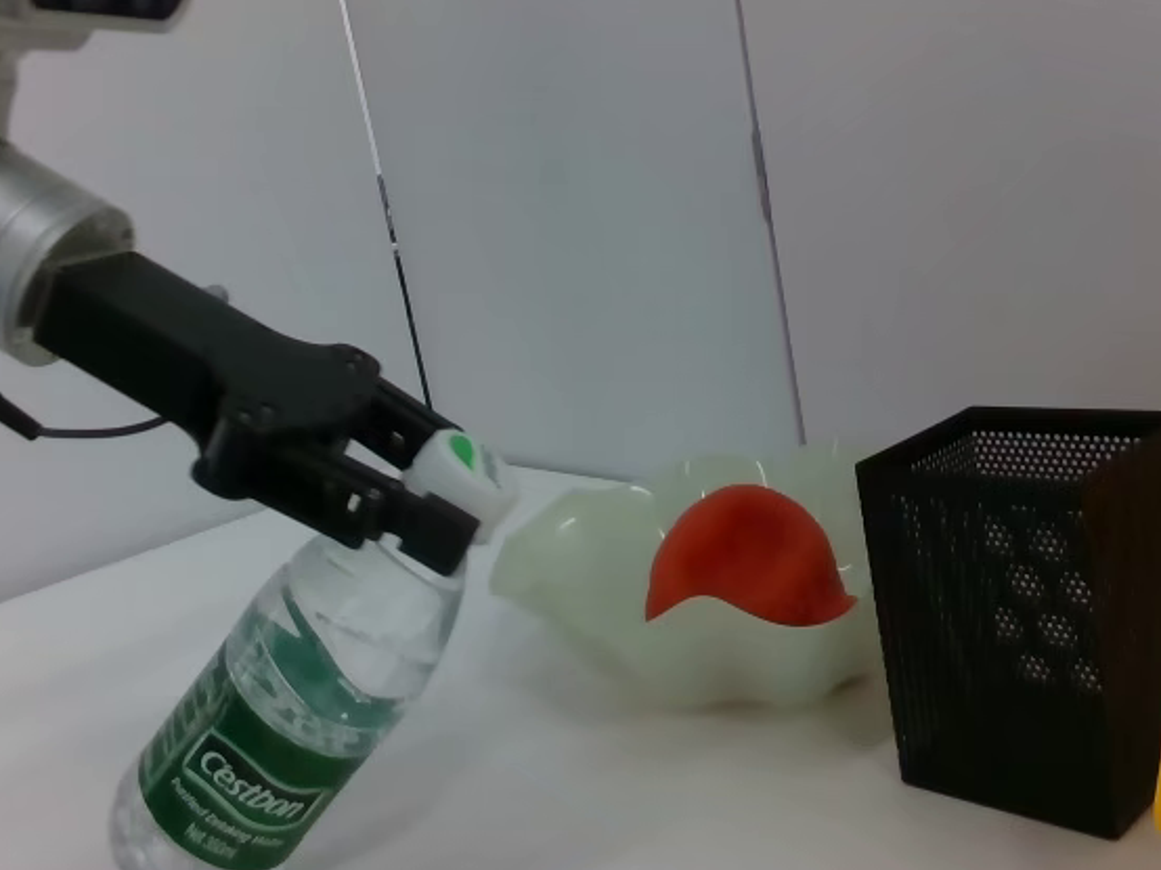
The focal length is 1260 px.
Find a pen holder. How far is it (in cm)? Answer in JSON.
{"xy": [1019, 529], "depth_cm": 36.2}
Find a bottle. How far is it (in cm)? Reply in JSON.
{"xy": [334, 646], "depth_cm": 36.4}
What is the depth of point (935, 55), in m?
0.58
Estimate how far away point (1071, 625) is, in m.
0.36
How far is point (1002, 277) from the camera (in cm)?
58.7
